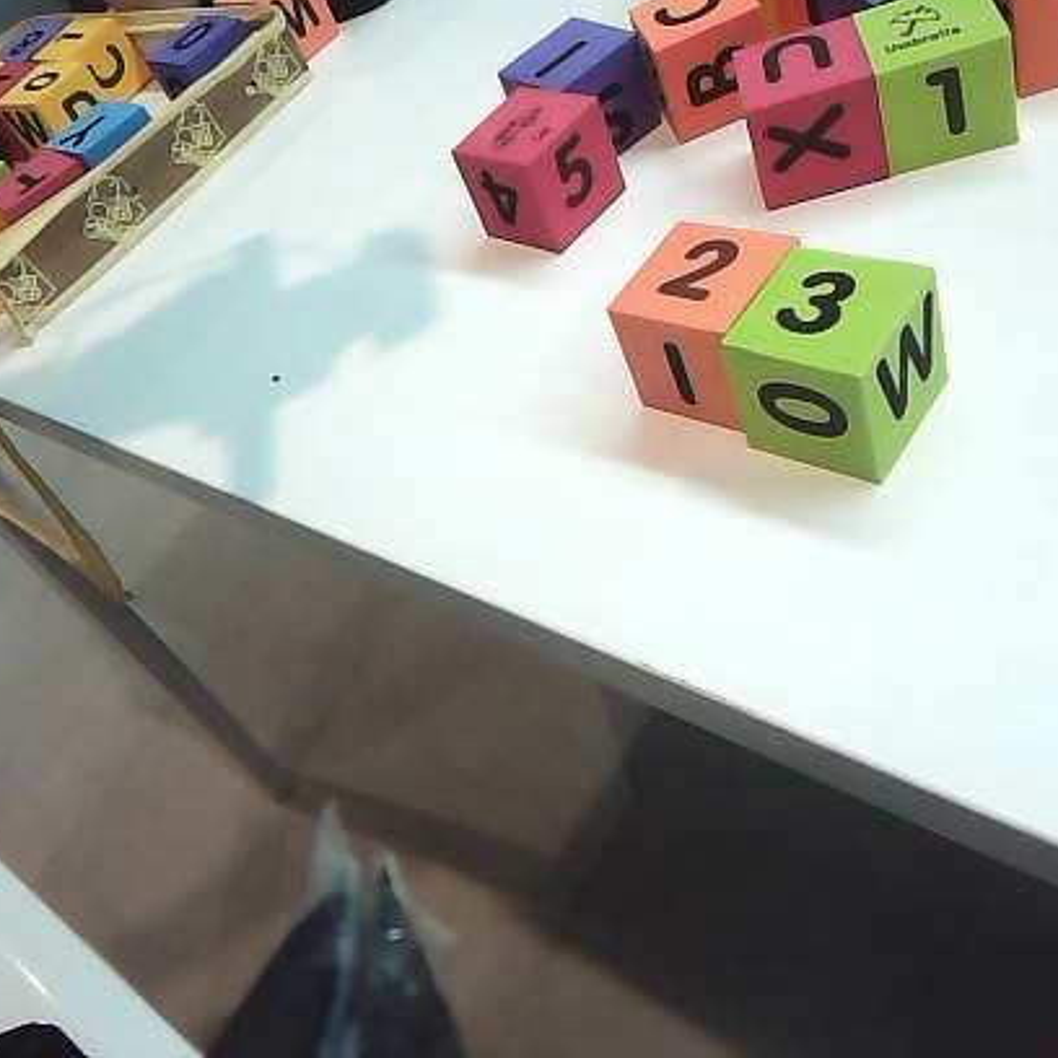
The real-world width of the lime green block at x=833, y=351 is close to 73 mm.
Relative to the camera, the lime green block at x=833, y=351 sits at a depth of 363 mm.
